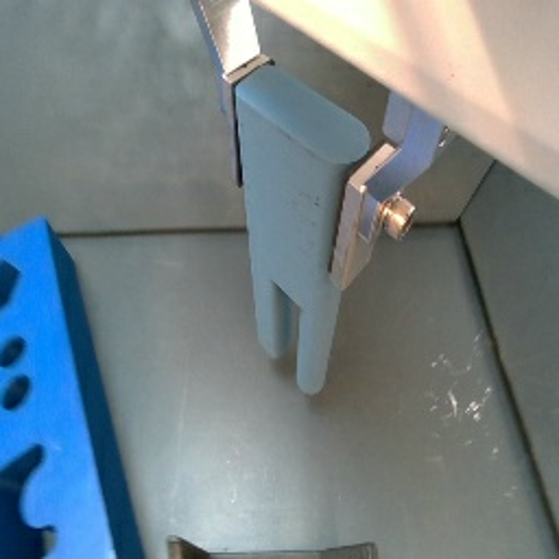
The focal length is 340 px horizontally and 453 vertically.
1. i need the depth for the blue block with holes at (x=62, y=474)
Close to 8 inches.
